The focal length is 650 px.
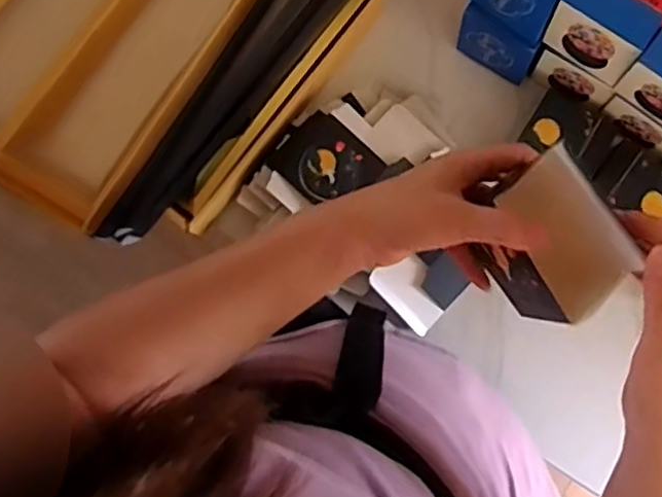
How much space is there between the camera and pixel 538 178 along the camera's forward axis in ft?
1.161

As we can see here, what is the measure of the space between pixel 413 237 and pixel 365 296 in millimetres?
311

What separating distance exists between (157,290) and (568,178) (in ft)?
0.830

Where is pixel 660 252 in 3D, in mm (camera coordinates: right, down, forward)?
(163, 2, 305)

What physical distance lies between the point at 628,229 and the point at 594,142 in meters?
0.334

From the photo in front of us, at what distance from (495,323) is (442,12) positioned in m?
0.360

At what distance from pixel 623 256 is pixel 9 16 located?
56.5 centimetres

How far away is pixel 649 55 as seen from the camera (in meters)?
0.512

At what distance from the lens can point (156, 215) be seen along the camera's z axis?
2.229 ft

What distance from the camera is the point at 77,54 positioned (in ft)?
1.912

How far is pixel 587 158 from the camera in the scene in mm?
640

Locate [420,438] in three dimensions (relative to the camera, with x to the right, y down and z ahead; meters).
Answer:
(0.062, 0.120, 0.445)

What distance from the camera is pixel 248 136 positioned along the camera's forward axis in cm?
70.0

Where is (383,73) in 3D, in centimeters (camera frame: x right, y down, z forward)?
(6.3, -20.5, 72.6)

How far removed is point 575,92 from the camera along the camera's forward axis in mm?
648

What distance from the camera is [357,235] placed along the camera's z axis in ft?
1.327

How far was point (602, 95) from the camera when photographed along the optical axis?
62.2cm

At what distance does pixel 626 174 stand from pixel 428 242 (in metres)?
0.348

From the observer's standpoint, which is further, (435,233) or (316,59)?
(316,59)
